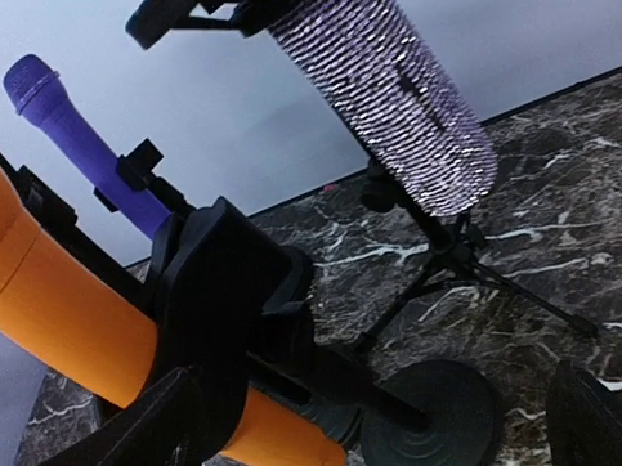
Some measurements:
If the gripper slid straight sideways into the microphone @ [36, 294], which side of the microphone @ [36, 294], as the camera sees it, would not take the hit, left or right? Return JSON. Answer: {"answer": "left"}
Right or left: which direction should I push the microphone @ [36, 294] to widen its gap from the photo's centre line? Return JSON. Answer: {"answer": "left"}
